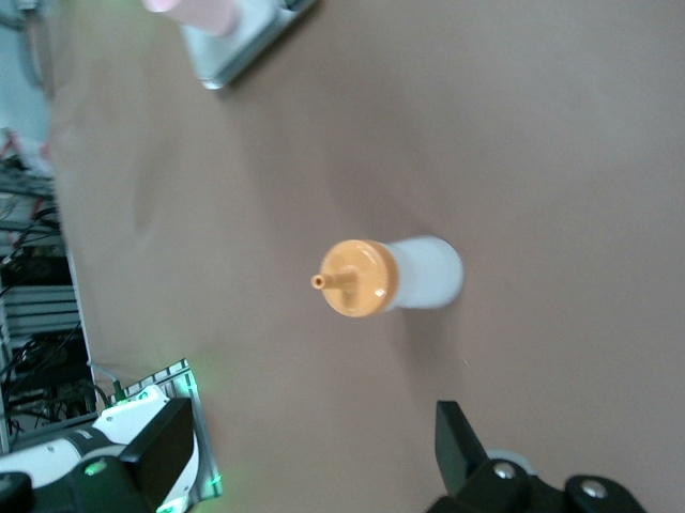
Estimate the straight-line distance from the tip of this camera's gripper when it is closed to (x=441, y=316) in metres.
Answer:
0.266

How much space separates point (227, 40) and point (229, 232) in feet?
0.828

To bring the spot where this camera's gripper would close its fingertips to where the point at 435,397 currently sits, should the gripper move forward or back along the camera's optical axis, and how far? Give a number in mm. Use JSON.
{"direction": "forward", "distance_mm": 244}

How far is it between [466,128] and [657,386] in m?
0.271

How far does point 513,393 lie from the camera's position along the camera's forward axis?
370 mm

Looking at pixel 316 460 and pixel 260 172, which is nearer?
pixel 316 460

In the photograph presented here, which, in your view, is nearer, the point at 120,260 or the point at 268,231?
the point at 268,231

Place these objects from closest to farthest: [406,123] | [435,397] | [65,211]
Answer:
[435,397]
[406,123]
[65,211]

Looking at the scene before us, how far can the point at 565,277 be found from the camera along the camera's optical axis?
0.352 m

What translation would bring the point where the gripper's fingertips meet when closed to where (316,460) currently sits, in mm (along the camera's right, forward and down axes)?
(-23, 316, 175)

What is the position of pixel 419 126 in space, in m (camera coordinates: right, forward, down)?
(0.076, 0.429, -0.137)

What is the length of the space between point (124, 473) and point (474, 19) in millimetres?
453

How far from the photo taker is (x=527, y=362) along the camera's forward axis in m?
0.365

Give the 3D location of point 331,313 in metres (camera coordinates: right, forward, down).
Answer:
(-0.016, 0.476, 0.063)

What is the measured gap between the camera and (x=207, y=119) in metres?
0.603

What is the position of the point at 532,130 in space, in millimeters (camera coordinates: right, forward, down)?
(169, 371, -115)

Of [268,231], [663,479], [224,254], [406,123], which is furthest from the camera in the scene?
[224,254]

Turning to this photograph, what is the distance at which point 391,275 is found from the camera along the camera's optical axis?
0.274 meters

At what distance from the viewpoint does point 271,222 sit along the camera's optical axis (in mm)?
531

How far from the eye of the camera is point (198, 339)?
1.955 feet

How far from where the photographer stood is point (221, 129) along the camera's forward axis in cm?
58.7

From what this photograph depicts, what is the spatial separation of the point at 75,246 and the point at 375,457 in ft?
2.273

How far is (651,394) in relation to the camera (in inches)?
12.51

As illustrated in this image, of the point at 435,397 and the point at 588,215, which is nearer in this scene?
the point at 588,215

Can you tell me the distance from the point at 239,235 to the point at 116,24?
51.5 centimetres

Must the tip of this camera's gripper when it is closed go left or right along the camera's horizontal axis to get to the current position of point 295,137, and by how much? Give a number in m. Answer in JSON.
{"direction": "left", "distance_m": 0.050}

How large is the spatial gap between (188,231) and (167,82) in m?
0.250
